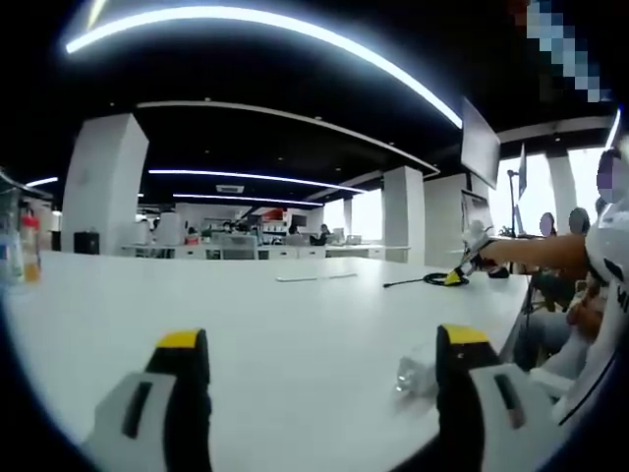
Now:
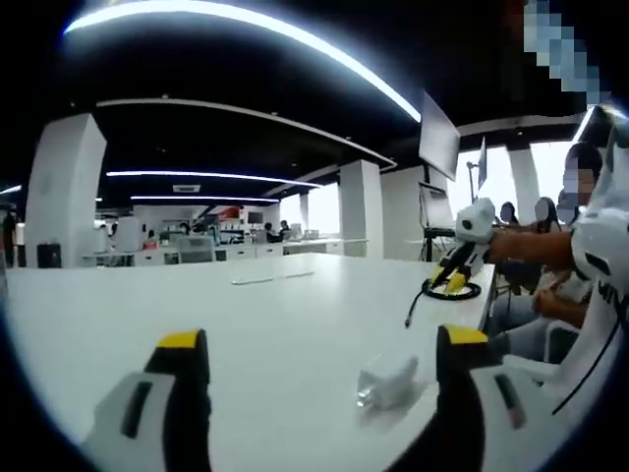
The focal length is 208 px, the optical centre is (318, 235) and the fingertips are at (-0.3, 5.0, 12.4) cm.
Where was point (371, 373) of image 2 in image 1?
[412, 359]
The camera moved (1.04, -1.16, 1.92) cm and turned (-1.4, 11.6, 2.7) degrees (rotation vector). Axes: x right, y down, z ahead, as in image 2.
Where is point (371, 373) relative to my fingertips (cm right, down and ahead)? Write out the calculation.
In image 1: (412, 359)
Lens distortion: noticeable, but triangulation still works here
Without the rotation = (412, 359) rotated by (1.4, -11.6, -2.7) degrees = (369, 341)
Parallax in y = 341 - 373 = -32 px
Pixels from centre = 341 - 235 = 106 px
Depth = (focal length * move down - pixels from centre * move ahead) / parallax = (208 * (-1.16) - 106 * 1.92) / (-32) = (-241.28 - 203.52) / (-32) = -444.8 / (-32) = 13.9 cm
Right of the camera ≈ 4.3 cm
Down from the camera ≈ 11.3 cm
From the fingertips = (right, down, depth) - fingertips = (4.3, 11.3, 13.9) - (-0.3, 5.0, 12.4) = (4.6, 6.3, 1.5) cm
Would closing now pinch that exact spot? no
